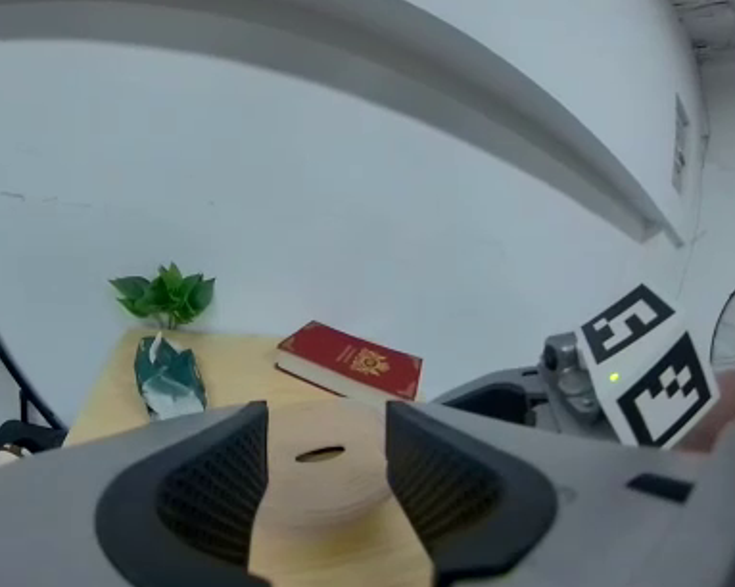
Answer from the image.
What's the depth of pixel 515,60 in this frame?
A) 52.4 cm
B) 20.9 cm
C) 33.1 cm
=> A
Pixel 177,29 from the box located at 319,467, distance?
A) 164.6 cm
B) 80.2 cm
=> B
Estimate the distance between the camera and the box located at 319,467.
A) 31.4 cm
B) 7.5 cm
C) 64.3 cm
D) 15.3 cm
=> A
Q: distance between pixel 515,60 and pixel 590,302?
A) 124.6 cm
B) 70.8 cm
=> A
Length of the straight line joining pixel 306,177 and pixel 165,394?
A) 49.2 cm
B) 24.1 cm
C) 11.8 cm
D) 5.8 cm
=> A
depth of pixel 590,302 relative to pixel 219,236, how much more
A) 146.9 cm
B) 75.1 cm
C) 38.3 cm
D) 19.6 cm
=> B
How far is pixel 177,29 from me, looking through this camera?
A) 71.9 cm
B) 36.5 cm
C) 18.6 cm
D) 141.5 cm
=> B
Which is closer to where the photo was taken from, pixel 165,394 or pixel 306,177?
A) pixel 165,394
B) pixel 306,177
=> A
